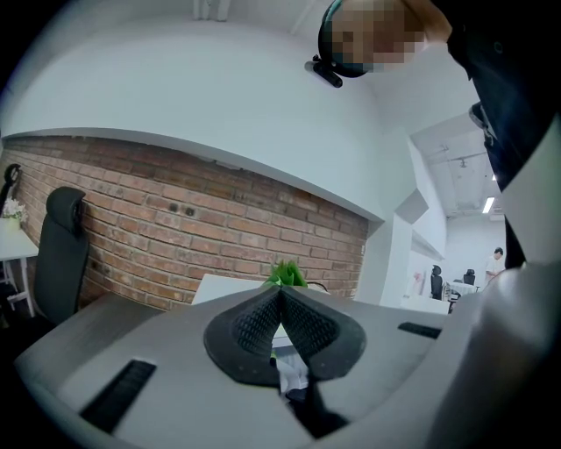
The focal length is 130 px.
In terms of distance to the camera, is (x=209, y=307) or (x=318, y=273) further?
(x=318, y=273)

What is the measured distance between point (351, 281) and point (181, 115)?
1.24 m

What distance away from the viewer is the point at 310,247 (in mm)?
668

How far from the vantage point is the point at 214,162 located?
506mm

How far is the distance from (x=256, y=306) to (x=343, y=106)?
1.12 m

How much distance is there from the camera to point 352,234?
2.606ft

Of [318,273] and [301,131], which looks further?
[318,273]

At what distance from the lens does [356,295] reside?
0.79m

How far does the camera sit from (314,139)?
1.785ft

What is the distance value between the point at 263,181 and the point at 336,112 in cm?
64.1

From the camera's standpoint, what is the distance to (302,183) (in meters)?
0.55

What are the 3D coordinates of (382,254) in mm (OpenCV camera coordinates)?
(660, 203, 708)

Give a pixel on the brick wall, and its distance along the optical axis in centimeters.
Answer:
(193, 218), 47.3 centimeters

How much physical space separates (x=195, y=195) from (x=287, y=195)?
0.41 meters

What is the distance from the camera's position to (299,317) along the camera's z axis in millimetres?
80

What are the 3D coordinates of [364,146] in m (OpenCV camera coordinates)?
(0.553, -0.505, 0.703)

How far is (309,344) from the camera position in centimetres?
6.8

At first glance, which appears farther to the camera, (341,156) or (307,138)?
(341,156)
